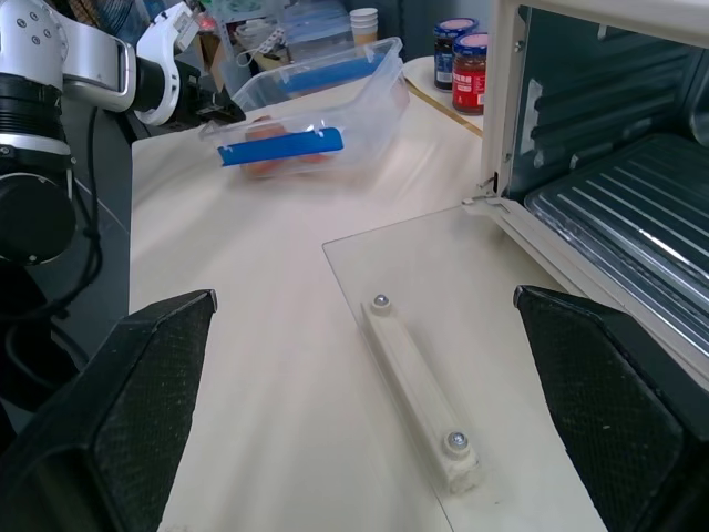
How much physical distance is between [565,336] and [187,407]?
73mm

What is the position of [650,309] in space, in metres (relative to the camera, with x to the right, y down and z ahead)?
(0.174, 0.027, 0.250)

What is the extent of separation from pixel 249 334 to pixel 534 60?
0.886 ft

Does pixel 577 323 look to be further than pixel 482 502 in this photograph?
No

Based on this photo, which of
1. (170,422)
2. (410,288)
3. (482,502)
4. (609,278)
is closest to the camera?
(170,422)

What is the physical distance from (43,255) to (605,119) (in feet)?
1.368

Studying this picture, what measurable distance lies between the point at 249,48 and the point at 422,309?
131.3cm

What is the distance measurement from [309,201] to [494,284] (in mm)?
209

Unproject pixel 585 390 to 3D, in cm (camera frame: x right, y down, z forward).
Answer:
(4.1, 2.2, 7.6)

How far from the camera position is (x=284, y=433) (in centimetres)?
26.0

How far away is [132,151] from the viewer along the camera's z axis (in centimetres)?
60.9

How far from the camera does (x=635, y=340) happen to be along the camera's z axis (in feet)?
0.227

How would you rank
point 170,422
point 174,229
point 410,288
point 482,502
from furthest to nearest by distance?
point 174,229
point 410,288
point 482,502
point 170,422

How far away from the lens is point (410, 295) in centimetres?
32.4

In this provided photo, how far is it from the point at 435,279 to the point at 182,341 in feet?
0.880

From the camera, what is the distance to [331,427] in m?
0.257

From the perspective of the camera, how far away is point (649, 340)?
6.9cm

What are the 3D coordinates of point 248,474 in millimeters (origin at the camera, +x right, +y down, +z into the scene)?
(-56, 118, 244)

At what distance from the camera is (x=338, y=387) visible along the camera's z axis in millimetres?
277

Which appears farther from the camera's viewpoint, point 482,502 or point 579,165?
point 579,165

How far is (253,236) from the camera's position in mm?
415

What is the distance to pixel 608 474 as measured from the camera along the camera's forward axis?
0.069 meters

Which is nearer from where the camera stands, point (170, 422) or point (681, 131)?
point (170, 422)
